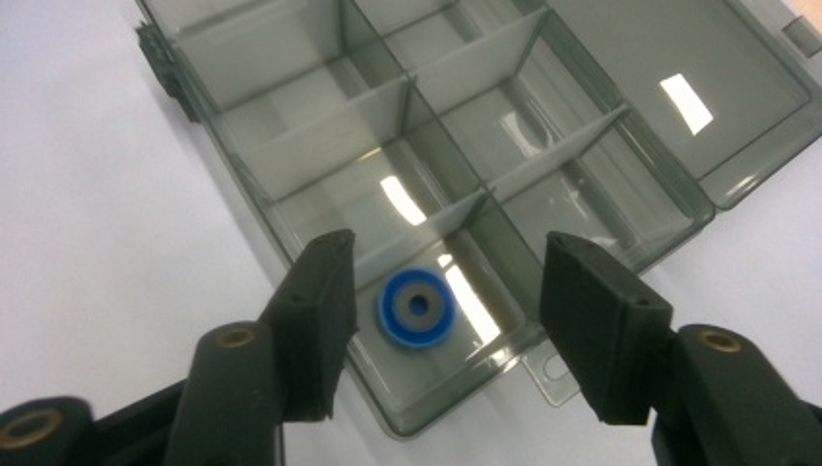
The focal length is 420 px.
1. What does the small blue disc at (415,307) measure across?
Approx. 2.8 centimetres
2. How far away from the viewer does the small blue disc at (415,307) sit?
Approx. 16.0 centimetres
